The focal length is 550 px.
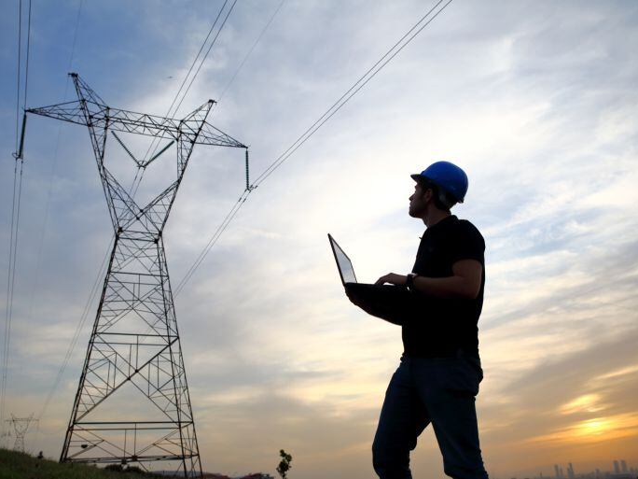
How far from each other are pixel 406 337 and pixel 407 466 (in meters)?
0.81

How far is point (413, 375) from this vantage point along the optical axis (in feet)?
10.7

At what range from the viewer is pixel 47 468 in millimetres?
10379

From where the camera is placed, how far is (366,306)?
3.12 meters

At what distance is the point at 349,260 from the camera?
12.5ft

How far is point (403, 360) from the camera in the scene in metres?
3.43

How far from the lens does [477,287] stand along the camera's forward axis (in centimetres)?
303

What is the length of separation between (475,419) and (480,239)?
1020mm

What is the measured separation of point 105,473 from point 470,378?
11674mm

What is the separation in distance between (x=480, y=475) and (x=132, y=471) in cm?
1574

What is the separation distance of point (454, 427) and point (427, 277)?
820 millimetres

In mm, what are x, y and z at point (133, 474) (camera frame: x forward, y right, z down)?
(14241, -4765, 6074)

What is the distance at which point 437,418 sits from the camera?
301 centimetres

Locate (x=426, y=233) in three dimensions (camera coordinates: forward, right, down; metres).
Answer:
(3.49, 0.69, -0.03)

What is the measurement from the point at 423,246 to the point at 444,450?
1212 millimetres

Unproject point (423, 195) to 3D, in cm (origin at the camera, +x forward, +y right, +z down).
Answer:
(360, 69, -29)

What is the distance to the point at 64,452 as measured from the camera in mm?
18765

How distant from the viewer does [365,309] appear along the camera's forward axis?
315 centimetres
